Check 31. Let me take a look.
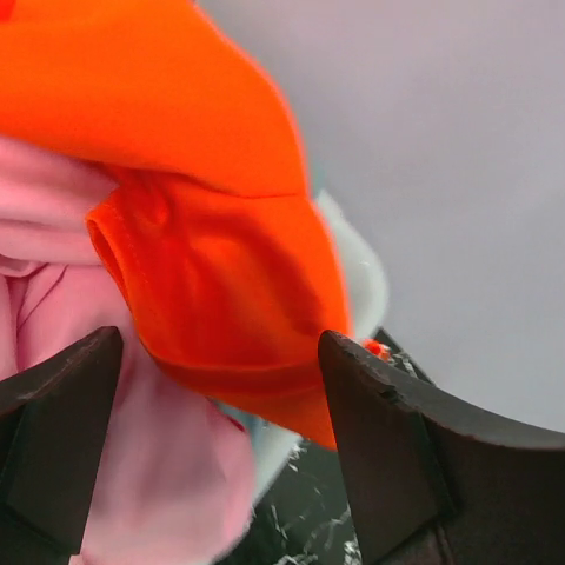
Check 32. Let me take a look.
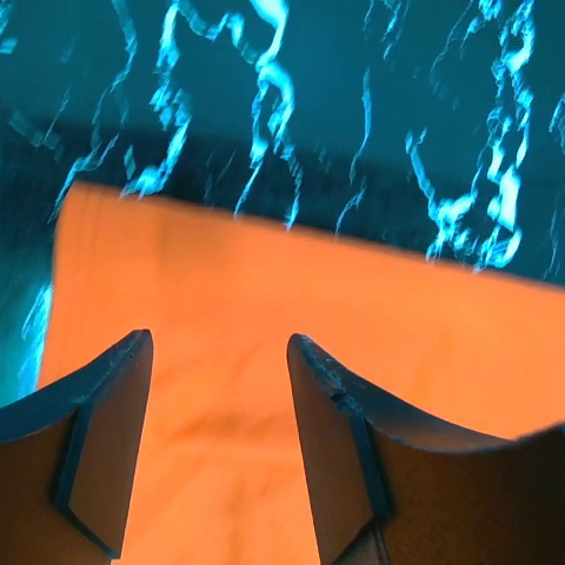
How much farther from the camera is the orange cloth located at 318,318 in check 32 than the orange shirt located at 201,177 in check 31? 111mm
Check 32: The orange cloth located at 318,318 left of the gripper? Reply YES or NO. NO
